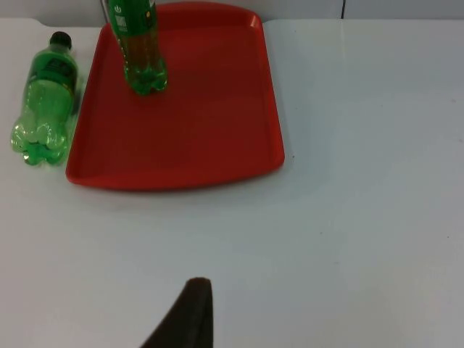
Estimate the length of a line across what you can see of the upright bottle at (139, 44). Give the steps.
True span ≈ 4.8 cm
Edge pixels: (120, 48), (158, 42)
Span in pixels = √((158 − 120)² + (48 − 42)²) = 38 px
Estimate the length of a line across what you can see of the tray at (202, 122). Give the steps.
True span ≈ 25.5 cm
Edge pixels: (83, 102), (273, 89)
Span in pixels = √((273 − 83)² + (102 − 89)²) = 190 px
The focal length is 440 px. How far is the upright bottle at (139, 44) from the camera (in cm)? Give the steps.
Depth = focal length × true span / span in pixels = 440 × 4.8 / 38 = 55.6 cm
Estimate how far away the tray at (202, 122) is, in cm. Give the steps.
Depth = focal length × true span / span in pixels = 440 × 25.5 / 190 = 59.1 cm
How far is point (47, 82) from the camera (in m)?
0.56
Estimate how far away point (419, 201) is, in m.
0.47
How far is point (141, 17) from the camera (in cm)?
52.3
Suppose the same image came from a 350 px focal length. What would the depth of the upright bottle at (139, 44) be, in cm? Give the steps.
Depth = focal length × true span / span in pixels = 350 × 4.8 / 38 = 44.2 cm
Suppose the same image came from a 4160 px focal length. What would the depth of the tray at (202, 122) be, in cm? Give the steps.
Depth = focal length × true span / span in pixels = 4160 × 25.5 / 190 = 558.3 cm
